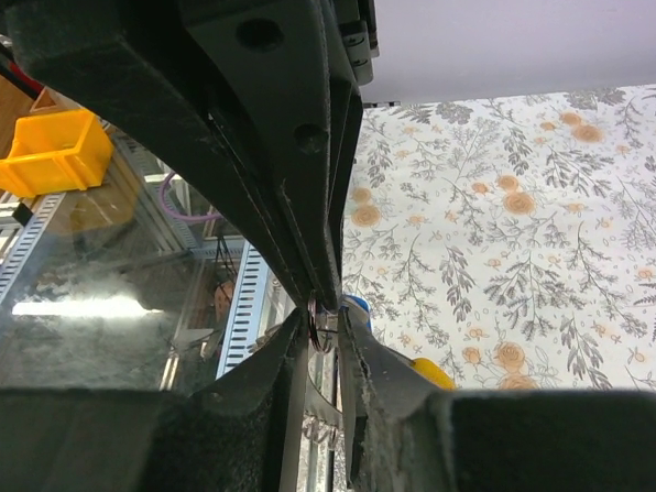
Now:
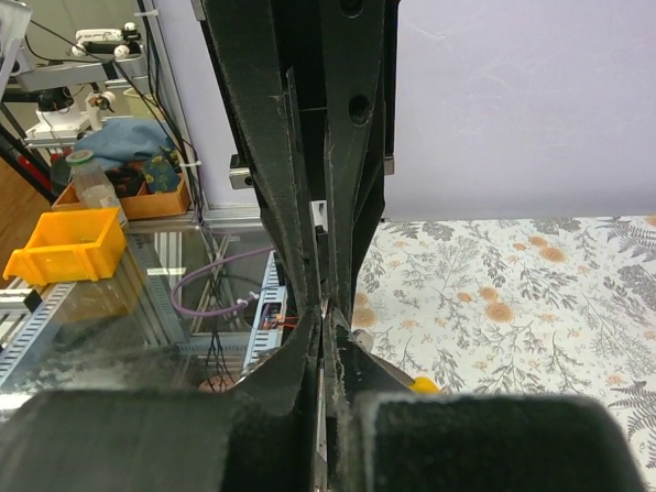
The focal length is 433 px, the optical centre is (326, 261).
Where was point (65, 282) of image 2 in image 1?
[54, 193]
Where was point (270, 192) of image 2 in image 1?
moved
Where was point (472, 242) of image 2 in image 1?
[493, 124]
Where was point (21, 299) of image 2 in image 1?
[10, 214]
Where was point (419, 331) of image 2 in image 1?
[428, 228]
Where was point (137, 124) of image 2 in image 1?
hidden
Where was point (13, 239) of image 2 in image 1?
hidden
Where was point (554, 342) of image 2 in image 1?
[579, 235]
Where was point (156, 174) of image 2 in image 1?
hidden
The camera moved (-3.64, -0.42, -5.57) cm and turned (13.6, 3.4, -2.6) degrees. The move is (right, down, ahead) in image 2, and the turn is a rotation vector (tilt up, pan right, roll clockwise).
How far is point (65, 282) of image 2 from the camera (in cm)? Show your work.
Same point in image 1: (54, 193)
Lens distortion: small
Corrected for the turn = (54, 193) rotated by (-13.6, -3.4, 2.6) degrees = (22, 283)
Disparity in x = 22 - 65 = -43 px
Pixels from centre = 22 - 326 = -304 px
Depth = (focal length · move right - pixels from centre · move ahead) / disparity = (433 · (-3.64) - (-304) · (-5.57)) / (-43) = (-1576.12 - 1693.28) / (-43) = -3269.4 / (-43) = 76.0 cm
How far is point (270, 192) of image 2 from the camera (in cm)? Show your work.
Same point in image 1: it moved, so can't triangulate
Depth ≈ 15.2 cm
